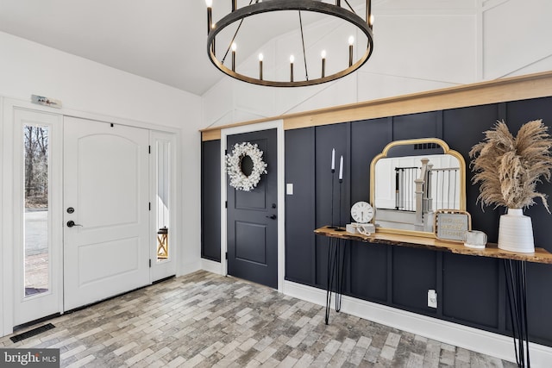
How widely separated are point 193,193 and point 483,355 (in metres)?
3.89

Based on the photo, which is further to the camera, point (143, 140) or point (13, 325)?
point (143, 140)

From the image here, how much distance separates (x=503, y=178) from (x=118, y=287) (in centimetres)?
412

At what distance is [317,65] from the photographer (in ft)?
10.2

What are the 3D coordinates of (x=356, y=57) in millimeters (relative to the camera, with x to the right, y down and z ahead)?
(866, -1362, 2865)

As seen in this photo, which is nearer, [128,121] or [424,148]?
[424,148]

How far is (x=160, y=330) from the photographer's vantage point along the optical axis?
2582 mm

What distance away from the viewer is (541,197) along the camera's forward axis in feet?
6.80

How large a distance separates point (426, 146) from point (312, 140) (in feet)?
3.96

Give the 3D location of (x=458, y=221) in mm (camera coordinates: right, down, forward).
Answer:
(1548, 315, 2264)

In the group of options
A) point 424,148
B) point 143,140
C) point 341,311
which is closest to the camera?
point 424,148

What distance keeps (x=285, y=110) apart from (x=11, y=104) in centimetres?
277

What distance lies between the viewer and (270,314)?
9.53 ft

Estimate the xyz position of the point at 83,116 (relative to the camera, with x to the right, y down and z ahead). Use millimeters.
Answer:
(-2189, -764, 3029)

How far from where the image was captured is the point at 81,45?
2.87 meters

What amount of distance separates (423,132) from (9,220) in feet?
13.2

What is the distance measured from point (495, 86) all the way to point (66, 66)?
13.8ft

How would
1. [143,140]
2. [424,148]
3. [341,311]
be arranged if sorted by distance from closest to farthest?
[424,148]
[341,311]
[143,140]

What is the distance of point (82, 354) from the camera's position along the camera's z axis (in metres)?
2.22

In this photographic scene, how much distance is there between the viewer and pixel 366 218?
8.82 ft

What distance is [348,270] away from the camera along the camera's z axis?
2.95 m

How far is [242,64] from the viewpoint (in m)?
3.79

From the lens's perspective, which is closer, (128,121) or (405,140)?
(405,140)
